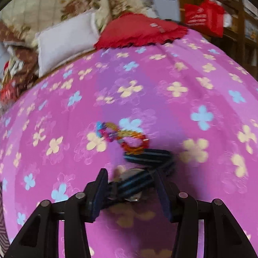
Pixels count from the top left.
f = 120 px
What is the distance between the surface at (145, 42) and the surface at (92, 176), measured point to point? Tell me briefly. 41.9 cm
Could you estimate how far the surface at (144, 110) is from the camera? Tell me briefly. Roughly 19.2 cm from the viewpoint.
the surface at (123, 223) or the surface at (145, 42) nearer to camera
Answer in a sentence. The closer one is the surface at (123, 223).
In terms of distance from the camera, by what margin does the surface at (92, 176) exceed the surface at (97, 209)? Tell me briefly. Looks like 8.2 cm.
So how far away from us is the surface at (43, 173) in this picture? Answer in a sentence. That's 16.7 cm.
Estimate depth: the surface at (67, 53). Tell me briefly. Maybe 51.1 cm.
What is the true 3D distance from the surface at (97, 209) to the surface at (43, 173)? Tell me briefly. Roughly 16.5 cm.
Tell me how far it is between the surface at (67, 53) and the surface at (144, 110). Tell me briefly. approx 61.7 cm
